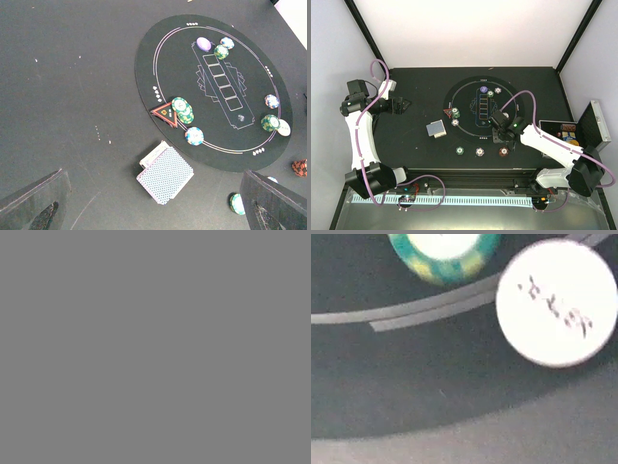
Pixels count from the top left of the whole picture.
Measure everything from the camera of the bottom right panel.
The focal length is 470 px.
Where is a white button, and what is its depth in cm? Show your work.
Pixel: (556, 302)
Opposite edges: (557, 239), (557, 366)
Apparent span = 366 - 239 = 127 px
Actual span ≈ 5.0 cm
Distance = focal length × actual span / apparent span = 470 × 5.0 / 127 = 18.5 cm
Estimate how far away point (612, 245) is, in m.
0.185
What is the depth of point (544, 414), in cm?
19.4
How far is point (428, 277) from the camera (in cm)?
16.9
